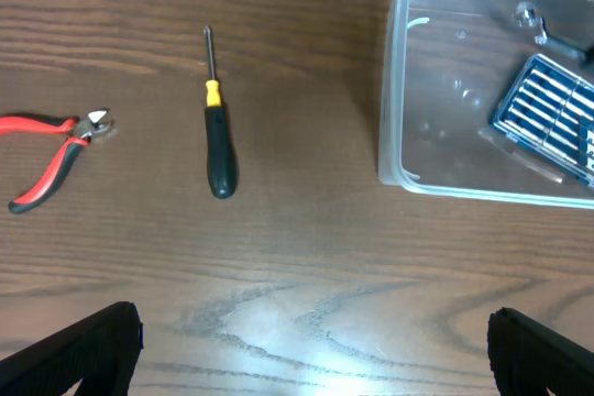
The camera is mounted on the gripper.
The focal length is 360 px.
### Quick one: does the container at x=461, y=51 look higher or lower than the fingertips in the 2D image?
higher

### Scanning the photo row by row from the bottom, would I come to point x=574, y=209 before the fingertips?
no

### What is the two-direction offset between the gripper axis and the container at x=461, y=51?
132 millimeters to the right, 50 millimeters up

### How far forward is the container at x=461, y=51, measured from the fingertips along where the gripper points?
approximately 279 millimeters

